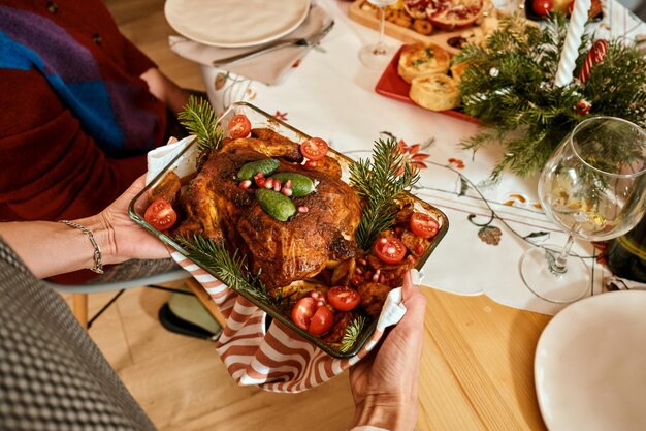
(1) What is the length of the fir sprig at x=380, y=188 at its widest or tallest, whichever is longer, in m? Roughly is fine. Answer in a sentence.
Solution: I'd put the fir sprig at x=380, y=188 at 0.13 m.
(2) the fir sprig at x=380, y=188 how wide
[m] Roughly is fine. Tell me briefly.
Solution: roughly 0.07 m
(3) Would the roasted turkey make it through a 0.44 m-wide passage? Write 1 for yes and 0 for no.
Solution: 1
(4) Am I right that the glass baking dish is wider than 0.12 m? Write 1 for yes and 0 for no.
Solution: 1
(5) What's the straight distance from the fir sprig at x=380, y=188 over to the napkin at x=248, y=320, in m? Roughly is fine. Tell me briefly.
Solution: Approximately 0.23 m.
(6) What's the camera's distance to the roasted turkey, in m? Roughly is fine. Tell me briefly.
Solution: Around 0.79 m.
